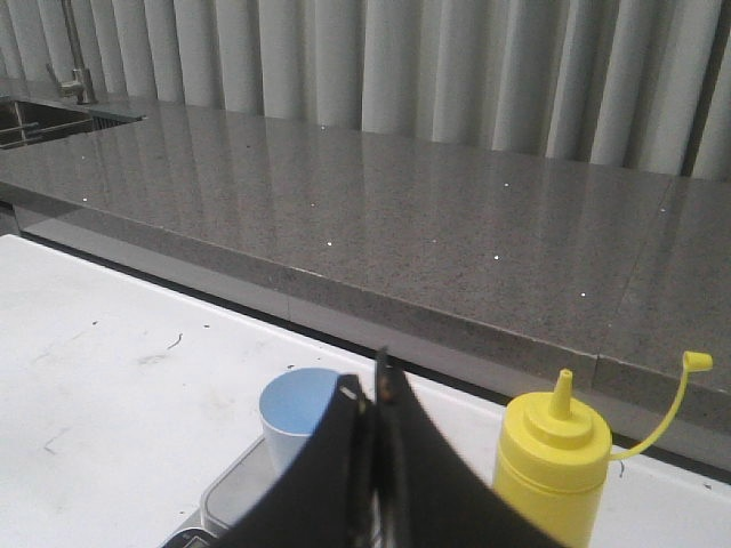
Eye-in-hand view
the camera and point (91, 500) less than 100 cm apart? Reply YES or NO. YES.
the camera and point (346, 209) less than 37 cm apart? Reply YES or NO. NO.
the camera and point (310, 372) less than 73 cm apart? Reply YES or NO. YES.
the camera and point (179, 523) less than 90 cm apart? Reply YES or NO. YES.
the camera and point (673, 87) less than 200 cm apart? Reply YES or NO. YES.
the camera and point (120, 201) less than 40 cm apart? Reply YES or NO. NO.
